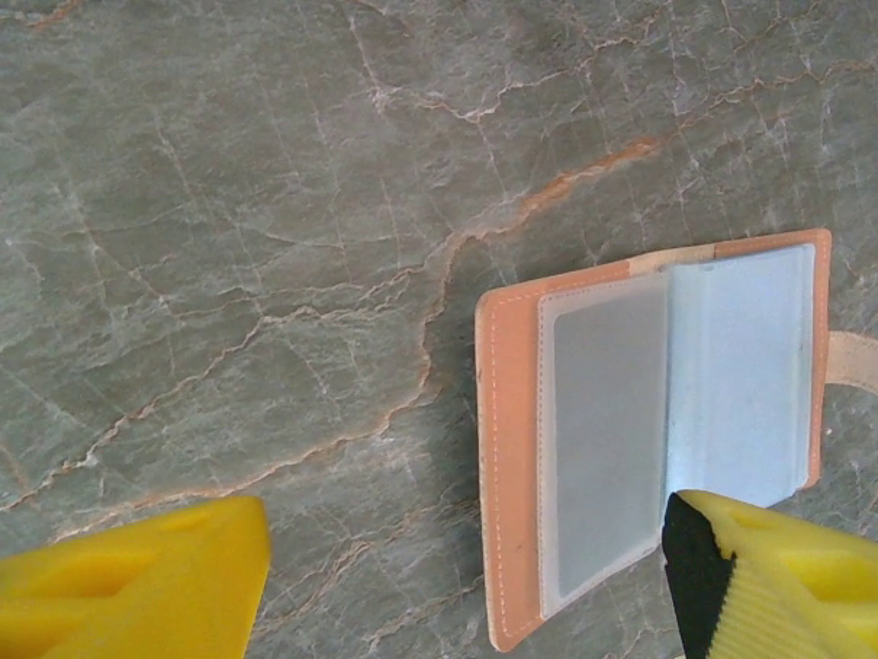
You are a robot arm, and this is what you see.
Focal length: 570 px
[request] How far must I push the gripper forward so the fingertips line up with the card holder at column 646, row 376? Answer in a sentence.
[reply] The forward offset of the card holder at column 646, row 376 from the gripper's fingertips along the tool axis is 7.9 centimetres.
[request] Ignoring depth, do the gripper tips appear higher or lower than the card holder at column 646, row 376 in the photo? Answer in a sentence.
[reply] In the photo, the gripper tips appear lower than the card holder at column 646, row 376.
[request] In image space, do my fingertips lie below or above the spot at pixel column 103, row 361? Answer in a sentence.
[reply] The fingertips appear below the spot at pixel column 103, row 361 in the camera image.
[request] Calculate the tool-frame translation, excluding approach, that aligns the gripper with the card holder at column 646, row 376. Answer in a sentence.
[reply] To line the gripper up with the card holder at column 646, row 376 in its own frame, it should move 5.5 centimetres right and 2.1 centimetres down.
